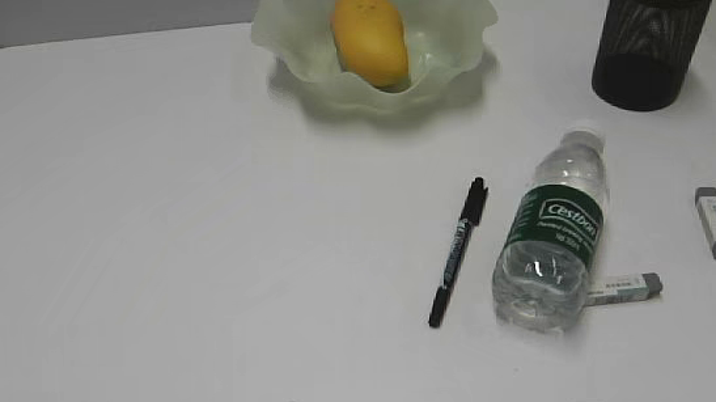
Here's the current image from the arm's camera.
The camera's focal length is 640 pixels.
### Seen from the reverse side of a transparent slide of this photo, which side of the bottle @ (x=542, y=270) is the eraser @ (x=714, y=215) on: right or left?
Left

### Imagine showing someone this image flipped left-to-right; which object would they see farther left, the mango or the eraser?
The eraser

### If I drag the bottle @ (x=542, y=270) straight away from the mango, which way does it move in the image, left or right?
Right

